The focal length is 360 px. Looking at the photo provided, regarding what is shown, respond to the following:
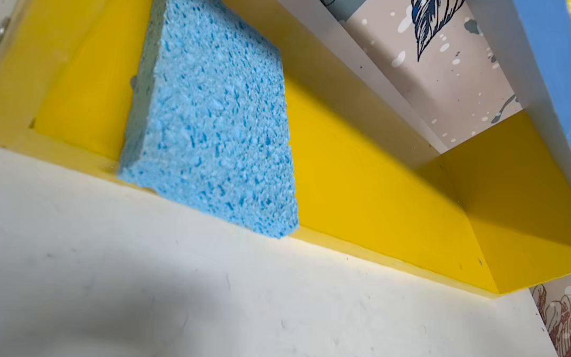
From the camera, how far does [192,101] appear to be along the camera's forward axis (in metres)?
0.15

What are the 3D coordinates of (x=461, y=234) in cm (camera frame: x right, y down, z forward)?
(21.2, 6.3, 41.7)

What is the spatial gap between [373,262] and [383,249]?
1.2 centimetres

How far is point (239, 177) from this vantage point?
0.483 feet

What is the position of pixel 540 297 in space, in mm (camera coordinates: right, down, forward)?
(513, 223, 691)

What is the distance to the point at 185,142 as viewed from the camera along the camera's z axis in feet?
0.44

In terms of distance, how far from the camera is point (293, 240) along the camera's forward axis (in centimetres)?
19.8

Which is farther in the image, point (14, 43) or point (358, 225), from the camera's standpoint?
point (358, 225)

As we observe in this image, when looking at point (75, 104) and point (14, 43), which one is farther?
point (75, 104)

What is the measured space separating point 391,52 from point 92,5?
54.1 centimetres

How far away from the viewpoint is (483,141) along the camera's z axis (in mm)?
487

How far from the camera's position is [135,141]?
0.12 metres

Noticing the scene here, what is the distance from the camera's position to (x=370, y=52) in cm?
55.3

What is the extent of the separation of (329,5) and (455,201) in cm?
30.4

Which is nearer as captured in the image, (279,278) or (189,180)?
(189,180)

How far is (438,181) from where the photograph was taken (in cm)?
44.7

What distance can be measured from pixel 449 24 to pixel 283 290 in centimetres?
51.1

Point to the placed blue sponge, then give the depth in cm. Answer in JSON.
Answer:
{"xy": [210, 103], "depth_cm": 15.4}
